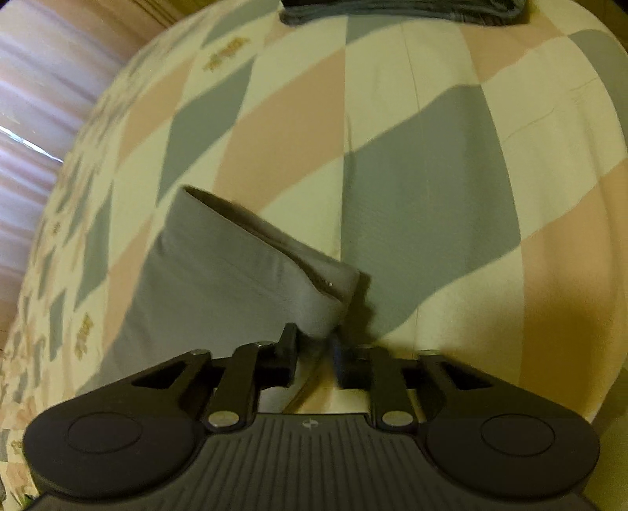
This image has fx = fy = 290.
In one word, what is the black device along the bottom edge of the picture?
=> Gripper
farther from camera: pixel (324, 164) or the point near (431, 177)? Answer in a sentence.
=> In this photo, of pixel (324, 164) and the point near (431, 177), the more distant one is pixel (324, 164).
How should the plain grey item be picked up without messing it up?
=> Pinch it gently at its folded edge and lift it slowly so it keeps its fold.
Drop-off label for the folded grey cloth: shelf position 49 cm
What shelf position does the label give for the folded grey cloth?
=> The label gives a shelf position of 49 cm.
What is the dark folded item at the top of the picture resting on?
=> On the diamond-patterned sheet
